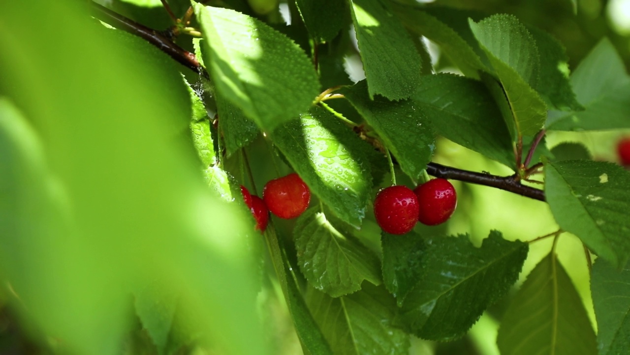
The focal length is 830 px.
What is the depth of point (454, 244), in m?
0.407
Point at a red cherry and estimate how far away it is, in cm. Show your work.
Position in the image: (396, 209)
Edge pixels: (394, 186), (398, 233)
Apparent size = √((398 - 394)² + (233 - 186)²) = 47 px
Real size ≈ 2.1 cm
Depth = focal length × real size / apparent size = 830 × 2.1 / 47 = 37.1 cm
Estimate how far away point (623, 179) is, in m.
0.348
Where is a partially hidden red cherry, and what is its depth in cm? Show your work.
Position in the image: (287, 195)
Edge pixels: (263, 196), (310, 195)
Apparent size = √((310 - 263)² + (196 - 195)²) = 47 px
Real size ≈ 2.1 cm
Depth = focal length × real size / apparent size = 830 × 2.1 / 47 = 37.1 cm
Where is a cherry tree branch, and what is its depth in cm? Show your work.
Position in the image: (193, 65)
Edge pixels: (95, 15), (542, 197)
Apparent size = √((542 - 95)² + (197 - 15)²) = 483 px
Real size ≈ 21.1 cm
Depth = focal length × real size / apparent size = 830 × 21.1 / 483 = 36.3 cm
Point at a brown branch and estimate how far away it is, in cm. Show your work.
Position in the image: (486, 180)
Edge pixels: (426, 166), (544, 194)
Apparent size = √((544 - 426)² + (194 - 166)²) = 121 px
Real size ≈ 5.8 cm
Depth = focal length × real size / apparent size = 830 × 5.8 / 121 = 39.8 cm
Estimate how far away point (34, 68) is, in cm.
19.3
